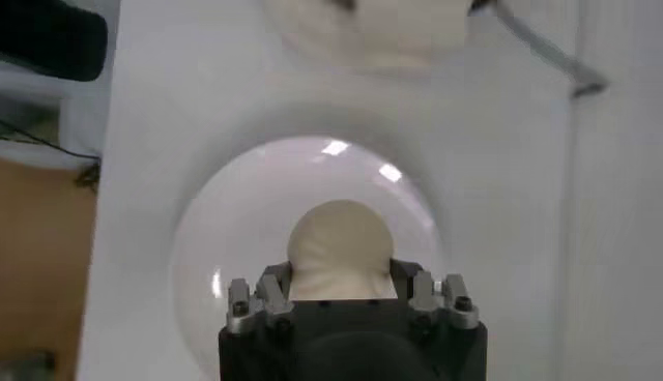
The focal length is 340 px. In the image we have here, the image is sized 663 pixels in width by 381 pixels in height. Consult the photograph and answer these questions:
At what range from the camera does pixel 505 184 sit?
0.464 meters

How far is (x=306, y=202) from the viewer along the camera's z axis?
16.19 inches

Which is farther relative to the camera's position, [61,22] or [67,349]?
[67,349]

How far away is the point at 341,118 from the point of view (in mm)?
426

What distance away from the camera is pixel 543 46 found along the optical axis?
47.8 centimetres

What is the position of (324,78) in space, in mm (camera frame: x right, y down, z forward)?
(-11, -147, 423)

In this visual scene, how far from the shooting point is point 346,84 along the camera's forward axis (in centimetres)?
42.8

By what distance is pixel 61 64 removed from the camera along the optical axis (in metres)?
0.779

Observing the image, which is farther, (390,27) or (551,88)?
(551,88)

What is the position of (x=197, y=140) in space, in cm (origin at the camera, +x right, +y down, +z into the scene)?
(-15.8, -6.5, 39.5)

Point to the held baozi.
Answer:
(341, 252)

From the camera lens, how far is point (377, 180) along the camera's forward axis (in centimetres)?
41.2

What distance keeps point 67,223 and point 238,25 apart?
954 millimetres

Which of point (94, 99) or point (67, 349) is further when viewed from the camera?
point (67, 349)

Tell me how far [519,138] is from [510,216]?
110mm

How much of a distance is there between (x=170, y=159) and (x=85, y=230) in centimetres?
85.3

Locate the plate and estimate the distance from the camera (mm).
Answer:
(238,218), 396 mm

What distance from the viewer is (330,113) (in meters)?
0.424

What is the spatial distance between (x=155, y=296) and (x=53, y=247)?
89.1cm
